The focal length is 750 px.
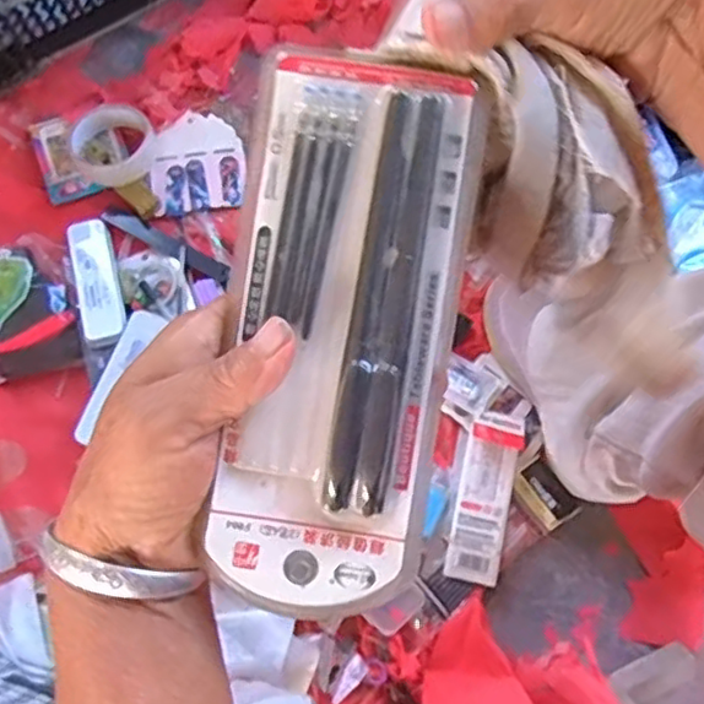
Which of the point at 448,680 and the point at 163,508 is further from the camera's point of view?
the point at 448,680

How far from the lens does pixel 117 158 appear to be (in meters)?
0.80

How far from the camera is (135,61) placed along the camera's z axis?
0.85 metres

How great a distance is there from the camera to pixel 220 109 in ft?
2.69

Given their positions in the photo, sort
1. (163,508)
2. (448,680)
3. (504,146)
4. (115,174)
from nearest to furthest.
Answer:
(163,508), (504,146), (448,680), (115,174)

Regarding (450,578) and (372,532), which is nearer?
(372,532)

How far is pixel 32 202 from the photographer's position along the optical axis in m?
0.79

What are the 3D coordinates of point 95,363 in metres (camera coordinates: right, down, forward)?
(-0.255, 0.012, 0.741)

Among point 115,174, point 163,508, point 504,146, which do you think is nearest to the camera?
point 163,508

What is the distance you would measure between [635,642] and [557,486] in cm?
16.3

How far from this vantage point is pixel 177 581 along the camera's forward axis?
258 millimetres

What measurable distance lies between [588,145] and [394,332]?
104mm

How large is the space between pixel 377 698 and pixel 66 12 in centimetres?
73.4

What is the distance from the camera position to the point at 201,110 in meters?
0.82

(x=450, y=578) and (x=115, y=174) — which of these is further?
(x=115, y=174)

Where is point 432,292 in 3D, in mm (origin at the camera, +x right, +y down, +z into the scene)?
(28, -20, 257)

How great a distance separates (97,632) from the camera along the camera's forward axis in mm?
246

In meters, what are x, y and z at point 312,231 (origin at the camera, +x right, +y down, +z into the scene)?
(-0.014, -0.041, 0.255)

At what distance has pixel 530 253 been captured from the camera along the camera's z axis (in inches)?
12.26

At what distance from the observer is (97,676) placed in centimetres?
24.2

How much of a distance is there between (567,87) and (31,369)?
636 millimetres

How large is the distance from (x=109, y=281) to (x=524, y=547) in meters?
0.49

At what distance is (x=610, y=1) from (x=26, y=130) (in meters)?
0.72
